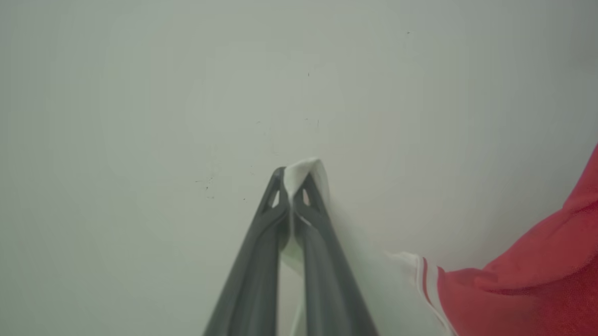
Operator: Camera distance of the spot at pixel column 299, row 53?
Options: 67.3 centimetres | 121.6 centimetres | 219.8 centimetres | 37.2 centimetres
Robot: 37.2 centimetres
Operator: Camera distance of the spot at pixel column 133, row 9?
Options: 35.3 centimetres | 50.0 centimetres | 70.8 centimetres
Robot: 35.3 centimetres
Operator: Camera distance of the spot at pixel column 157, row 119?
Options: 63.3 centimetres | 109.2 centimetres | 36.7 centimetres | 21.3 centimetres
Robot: 36.7 centimetres
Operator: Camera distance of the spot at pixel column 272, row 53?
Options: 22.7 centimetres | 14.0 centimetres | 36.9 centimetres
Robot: 36.9 centimetres
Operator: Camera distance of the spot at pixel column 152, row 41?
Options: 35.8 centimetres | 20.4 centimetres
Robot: 35.8 centimetres
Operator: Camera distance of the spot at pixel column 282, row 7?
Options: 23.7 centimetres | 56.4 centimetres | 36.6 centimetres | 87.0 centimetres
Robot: 36.6 centimetres
